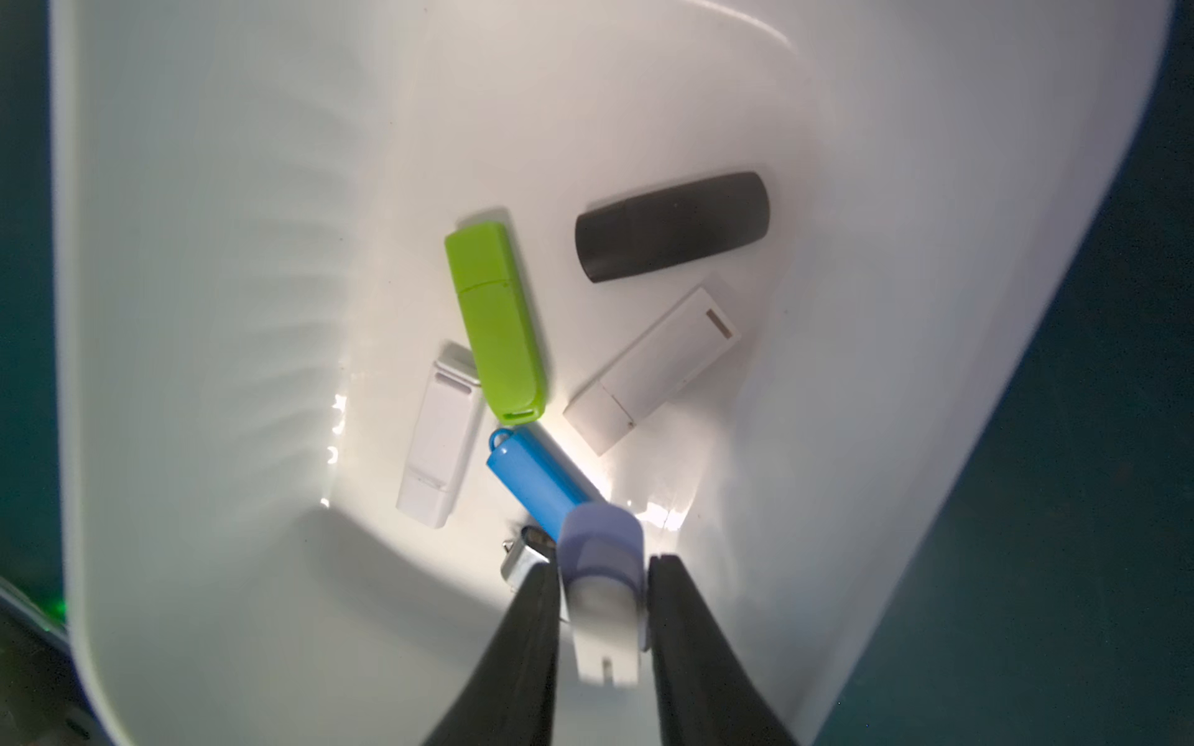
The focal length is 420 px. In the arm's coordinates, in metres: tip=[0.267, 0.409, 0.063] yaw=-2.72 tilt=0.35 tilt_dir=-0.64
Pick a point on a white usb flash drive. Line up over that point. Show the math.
White usb flash drive: at (690, 337)
Spot straight below the gripper: (598, 594)
Error right in the picture ~ 0.020 m
Error up in the picture ~ 0.050 m
Picture right, in the arm's axes = (cos(yaw), sin(yaw)) = (cos(-2.72), sin(-2.72)) = (-0.912, -0.409)
Picture up, in the arm's axes = (-sin(yaw), cos(yaw)) = (0.409, -0.912)
Move = error right * picture right + error up * picture up = 0.020 * (-0.912, -0.409) + 0.050 * (0.409, -0.912) = (0.002, -0.054) m
New position = tip + move = (0.267, 0.409) + (0.002, -0.054) = (0.269, 0.355) m
Length of the move = sqrt(0.002**2 + (-0.054)**2) = 0.054 m
Lined up before moving (within 0.02 m)? 0.054 >= 0.02, so no
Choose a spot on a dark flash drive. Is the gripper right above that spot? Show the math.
Dark flash drive: at (681, 224)
Spot straight below the gripper: (598, 594)
Error right in the picture ~ 0.017 m
Error up in the picture ~ 0.079 m
Picture right, in the arm's axes = (cos(yaw), sin(yaw)) = (cos(-2.72), sin(-2.72)) = (-0.912, -0.409)
Picture up, in the arm's axes = (-sin(yaw), cos(yaw)) = (0.409, -0.912)
Move = error right * picture right + error up * picture up = 0.017 * (-0.912, -0.409) + 0.079 * (0.409, -0.912) = (0.017, -0.079) m
New position = tip + move = (0.267, 0.409) + (0.017, -0.079) = (0.284, 0.330) m
Length of the move = sqrt(0.017**2 + (-0.079)**2) = 0.081 m
Lined up (within 0.02 m)? 0.081 >= 0.02, so no
